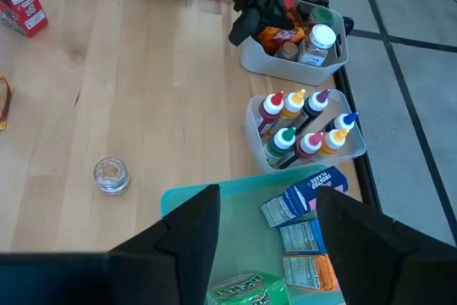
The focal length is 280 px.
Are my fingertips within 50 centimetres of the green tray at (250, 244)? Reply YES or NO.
YES
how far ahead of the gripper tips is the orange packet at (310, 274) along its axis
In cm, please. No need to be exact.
About 16 centimetres.
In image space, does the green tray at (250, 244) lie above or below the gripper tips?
In the picture, the green tray at (250, 244) is below the gripper tips.
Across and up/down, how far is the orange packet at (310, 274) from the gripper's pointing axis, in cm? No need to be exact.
Move 7 centimetres to the right and 20 centimetres down.
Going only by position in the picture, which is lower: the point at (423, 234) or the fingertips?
The point at (423, 234) is lower in the picture.
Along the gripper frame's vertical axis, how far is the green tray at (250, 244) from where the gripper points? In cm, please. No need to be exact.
In the gripper frame, the vertical correction needed to align with the green tray at (250, 244) is 22 centimetres down.
